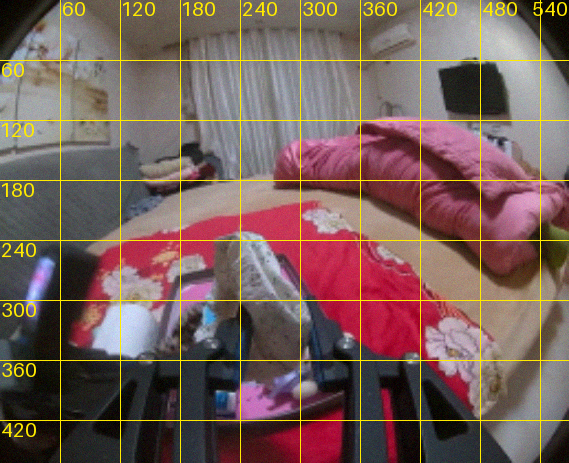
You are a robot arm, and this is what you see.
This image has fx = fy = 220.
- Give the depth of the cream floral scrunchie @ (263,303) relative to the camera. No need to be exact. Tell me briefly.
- Around 3 inches.
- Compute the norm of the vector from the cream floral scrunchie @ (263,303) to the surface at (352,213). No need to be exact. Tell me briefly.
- Somewhere around 26 inches.
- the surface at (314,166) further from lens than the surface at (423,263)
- Yes.
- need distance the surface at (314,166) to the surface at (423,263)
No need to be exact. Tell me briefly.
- Roughly 31 inches in a straight line.
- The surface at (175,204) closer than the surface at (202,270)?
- No.
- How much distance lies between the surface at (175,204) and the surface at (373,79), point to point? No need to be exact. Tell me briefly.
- They're about 133 inches apart.
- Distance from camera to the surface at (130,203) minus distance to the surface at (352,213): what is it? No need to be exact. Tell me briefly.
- Depth difference is 26 inches.
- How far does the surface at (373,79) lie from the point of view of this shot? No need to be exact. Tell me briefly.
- The camera is 98 inches from the surface at (373,79).
